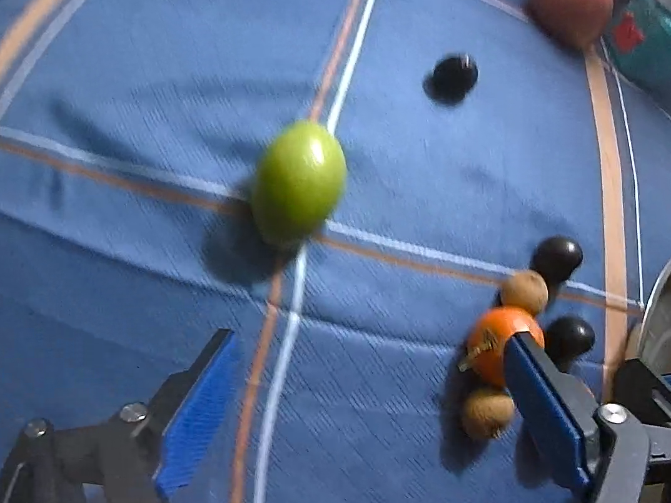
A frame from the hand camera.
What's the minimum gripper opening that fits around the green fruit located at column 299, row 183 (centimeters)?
5.0
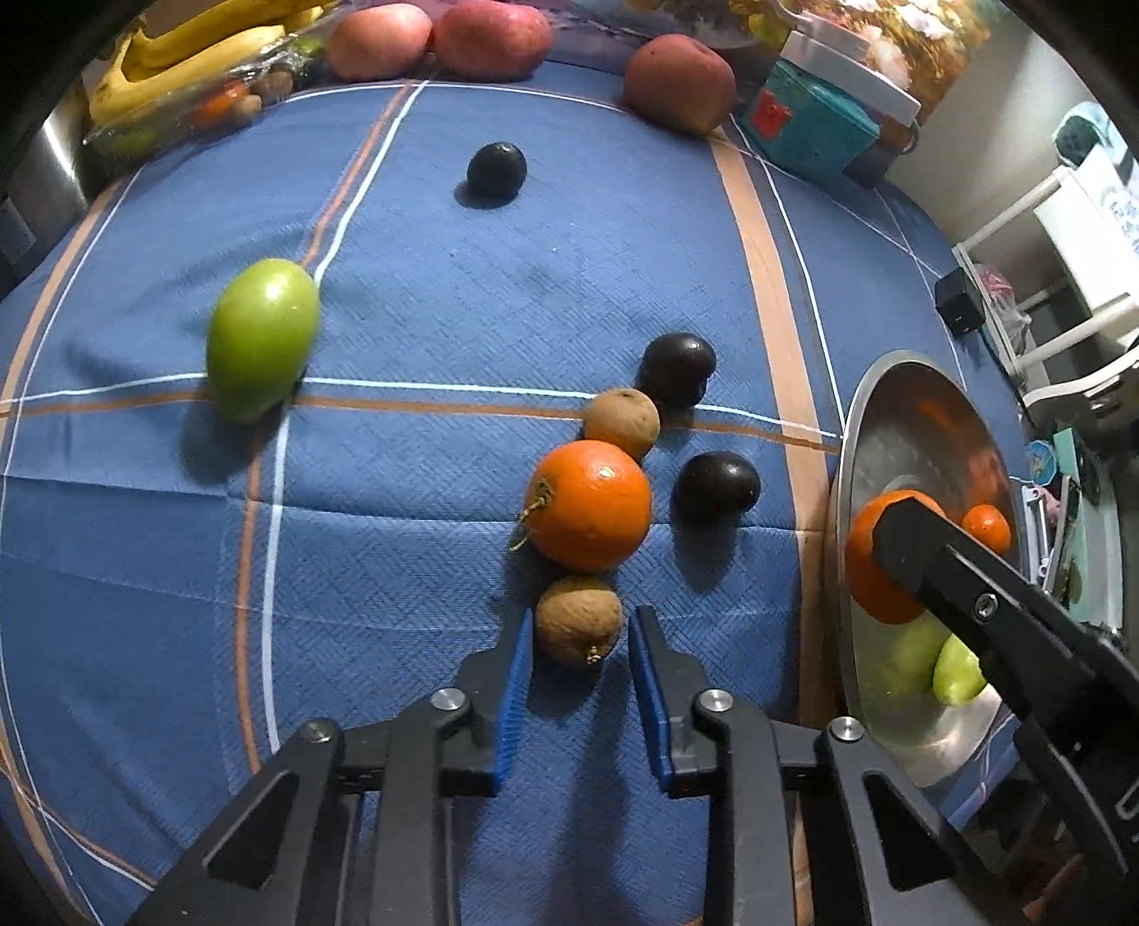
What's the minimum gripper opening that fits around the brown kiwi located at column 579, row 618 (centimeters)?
2.5
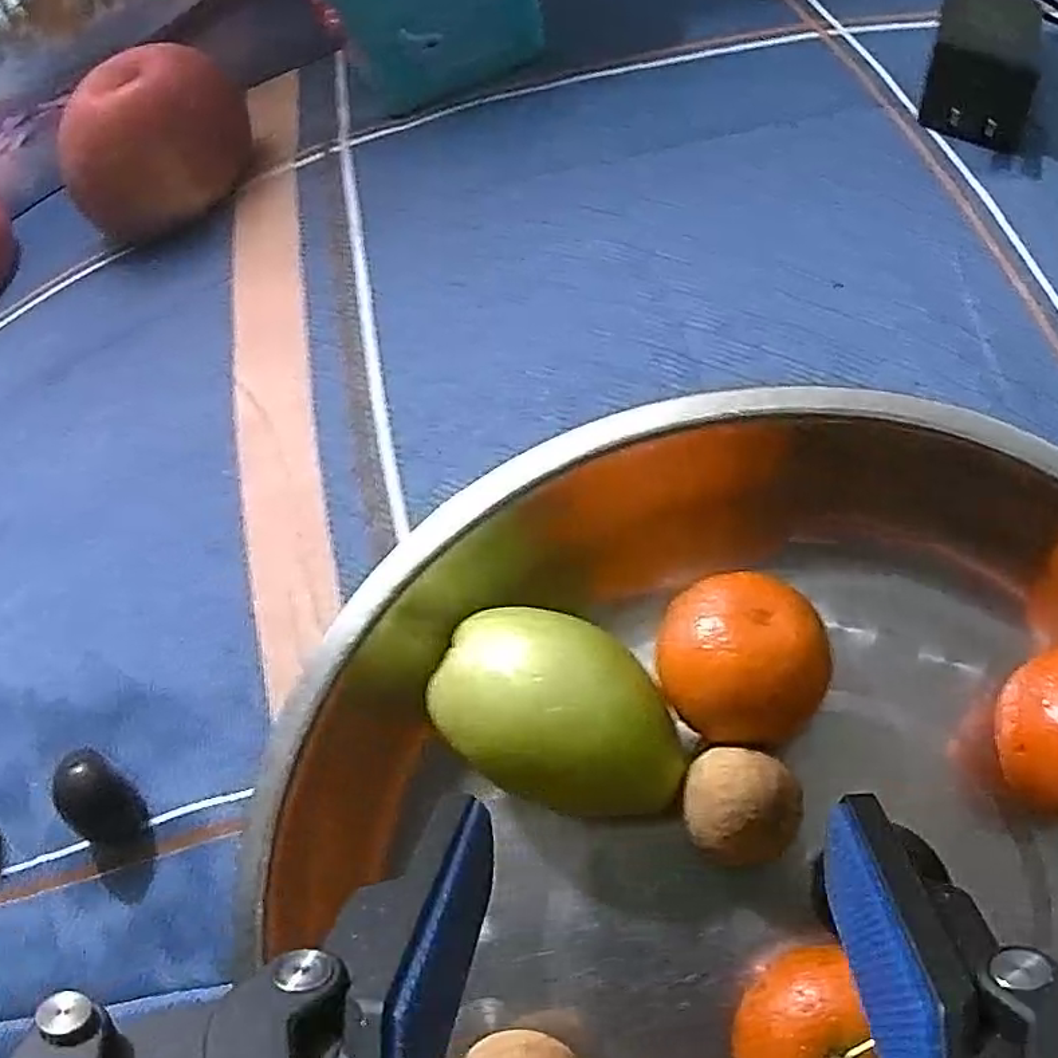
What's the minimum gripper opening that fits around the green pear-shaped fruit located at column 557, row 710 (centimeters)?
5.2
